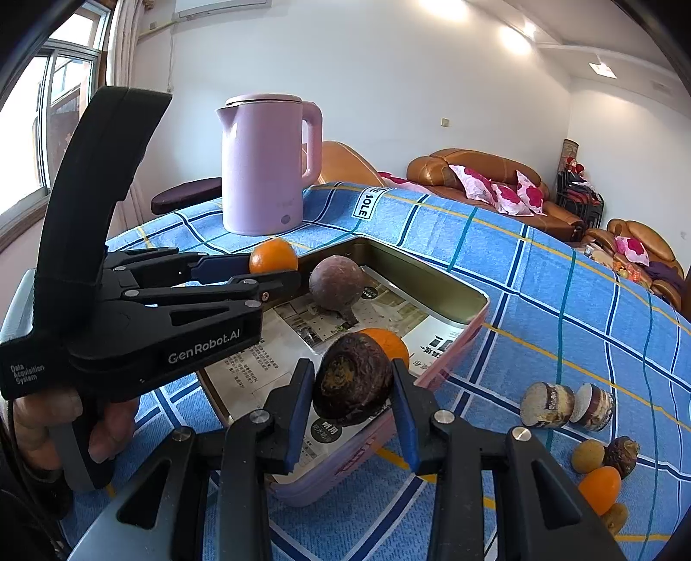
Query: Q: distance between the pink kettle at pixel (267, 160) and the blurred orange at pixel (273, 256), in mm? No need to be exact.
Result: 238 millimeters or so.
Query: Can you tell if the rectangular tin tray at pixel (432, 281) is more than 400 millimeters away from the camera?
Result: no
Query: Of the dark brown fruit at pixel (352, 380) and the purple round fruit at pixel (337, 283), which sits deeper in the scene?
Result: The purple round fruit is farther.
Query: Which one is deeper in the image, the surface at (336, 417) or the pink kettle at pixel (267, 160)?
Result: I think the pink kettle at pixel (267, 160).
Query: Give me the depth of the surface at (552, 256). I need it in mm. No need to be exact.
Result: Maybe 261 millimeters.
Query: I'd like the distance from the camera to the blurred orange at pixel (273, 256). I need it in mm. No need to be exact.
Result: 170 millimeters or so.
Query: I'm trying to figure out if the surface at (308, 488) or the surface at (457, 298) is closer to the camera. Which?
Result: The surface at (308, 488) sits closer.
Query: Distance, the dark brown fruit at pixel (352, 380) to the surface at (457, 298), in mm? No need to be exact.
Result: That's roughly 151 millimeters.
